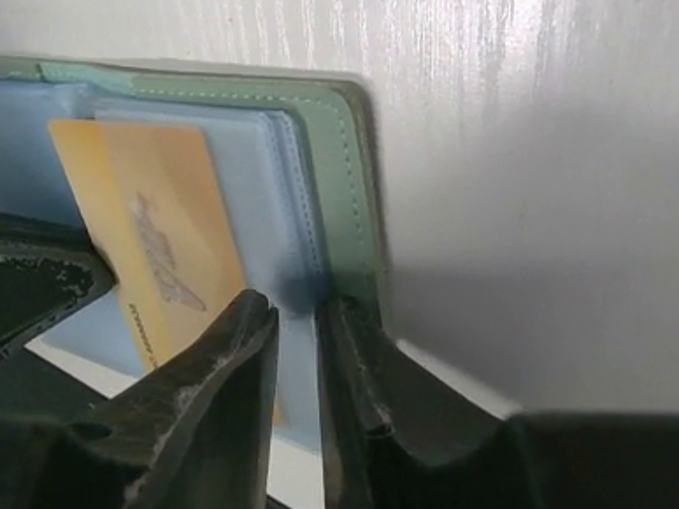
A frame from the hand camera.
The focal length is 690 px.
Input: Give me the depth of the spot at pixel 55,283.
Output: 0.184 metres.
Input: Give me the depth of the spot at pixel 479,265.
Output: 0.129 metres.
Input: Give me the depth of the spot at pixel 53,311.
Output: 0.188 metres.
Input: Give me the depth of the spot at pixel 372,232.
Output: 0.136 metres.
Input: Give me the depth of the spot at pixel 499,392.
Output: 0.143 metres.
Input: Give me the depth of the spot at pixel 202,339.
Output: 0.111 metres.
